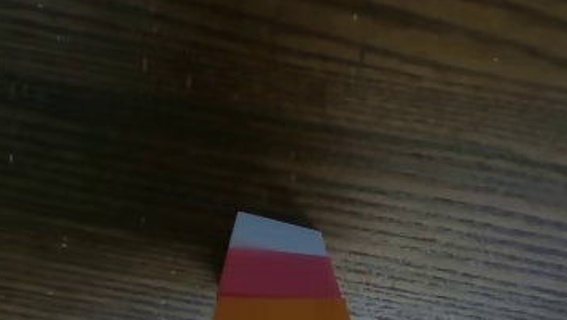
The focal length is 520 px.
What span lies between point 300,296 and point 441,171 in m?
0.07

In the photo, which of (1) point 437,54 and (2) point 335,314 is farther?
(1) point 437,54

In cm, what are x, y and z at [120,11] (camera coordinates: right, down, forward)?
(-4.6, -4.1, 14.5)

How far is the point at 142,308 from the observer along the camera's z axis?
0.16m

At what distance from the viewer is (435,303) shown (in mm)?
159

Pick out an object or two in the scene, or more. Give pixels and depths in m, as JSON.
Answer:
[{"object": "white cube", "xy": [277, 234], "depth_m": 0.143}, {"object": "wooden table", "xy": [15, 86], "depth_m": 0.147}, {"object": "small red cube", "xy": [277, 274], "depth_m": 0.114}]

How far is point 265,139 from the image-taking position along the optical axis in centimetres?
15.1

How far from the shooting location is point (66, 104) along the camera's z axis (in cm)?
14.8

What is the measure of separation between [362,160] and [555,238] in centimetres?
6.4

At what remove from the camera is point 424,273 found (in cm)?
15.8

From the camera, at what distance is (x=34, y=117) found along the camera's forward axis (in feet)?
0.49

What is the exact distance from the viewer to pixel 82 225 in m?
0.15

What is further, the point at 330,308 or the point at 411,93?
the point at 411,93

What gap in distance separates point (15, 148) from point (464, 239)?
0.14 m

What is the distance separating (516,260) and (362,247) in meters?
0.05

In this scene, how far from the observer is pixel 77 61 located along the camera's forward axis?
0.481 feet

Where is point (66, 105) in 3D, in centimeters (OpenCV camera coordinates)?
(-6.3, -1.5, 14.8)
